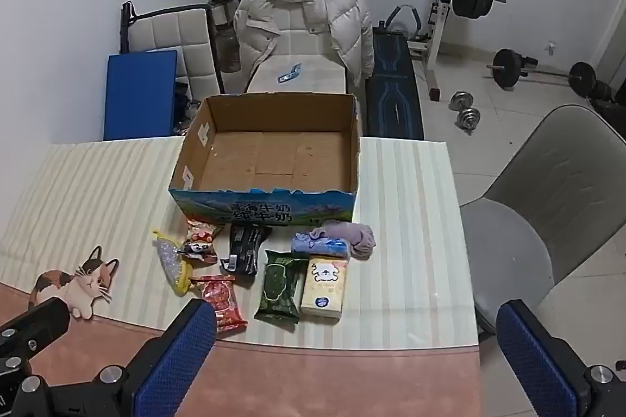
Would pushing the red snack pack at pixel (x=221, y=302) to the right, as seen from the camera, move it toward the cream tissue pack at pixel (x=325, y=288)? yes
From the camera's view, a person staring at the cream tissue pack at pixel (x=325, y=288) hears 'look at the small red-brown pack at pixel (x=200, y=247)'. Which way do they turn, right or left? left
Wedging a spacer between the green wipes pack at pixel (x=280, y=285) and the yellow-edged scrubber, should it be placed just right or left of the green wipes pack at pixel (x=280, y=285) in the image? left
